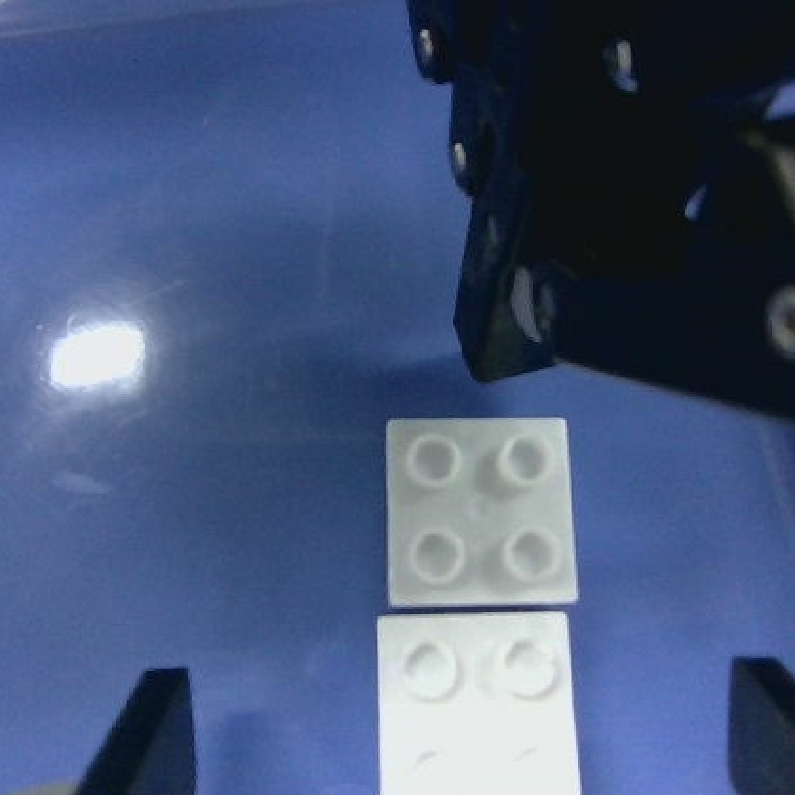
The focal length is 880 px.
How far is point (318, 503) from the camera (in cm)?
17.3
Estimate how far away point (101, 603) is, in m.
0.167
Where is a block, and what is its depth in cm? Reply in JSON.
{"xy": [482, 535], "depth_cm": 15.4}
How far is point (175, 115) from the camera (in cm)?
19.6
